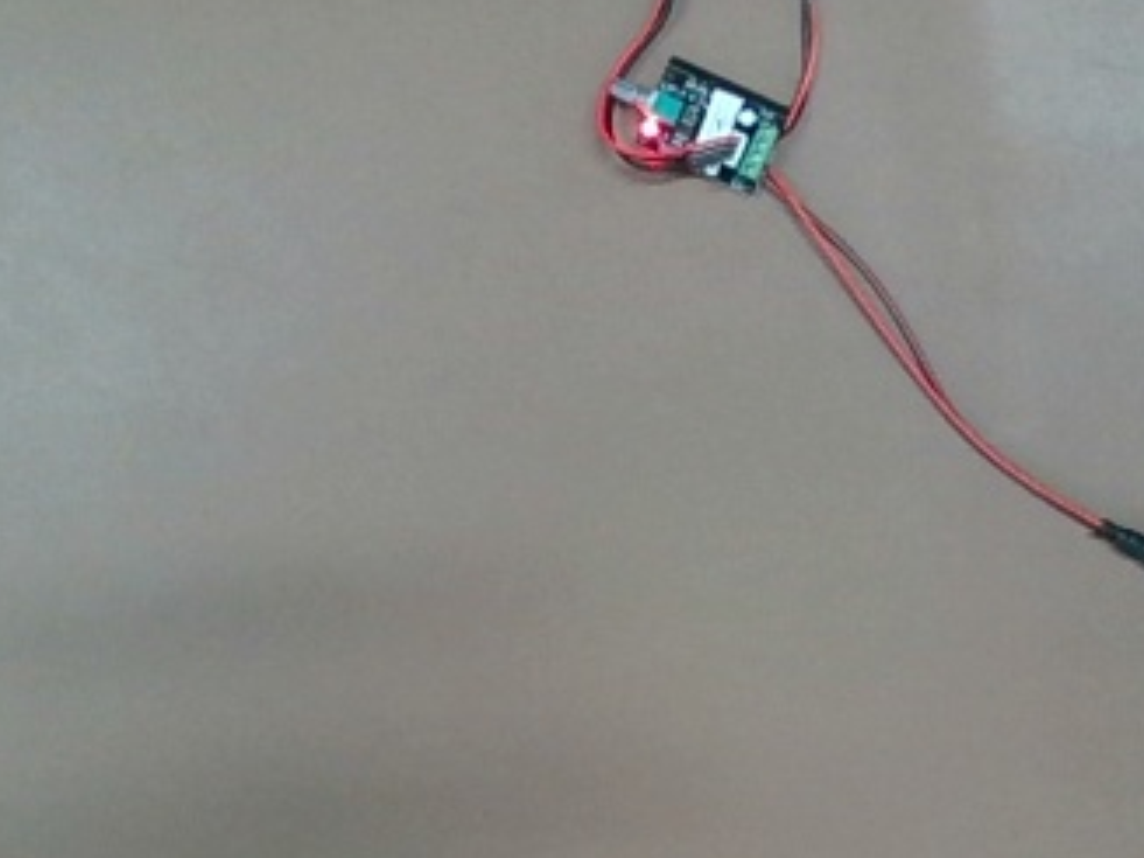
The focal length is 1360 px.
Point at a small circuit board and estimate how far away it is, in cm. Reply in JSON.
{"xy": [694, 106], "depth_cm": 50.8}
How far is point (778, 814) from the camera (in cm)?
55.9
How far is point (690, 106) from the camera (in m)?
0.51
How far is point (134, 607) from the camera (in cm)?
55.2
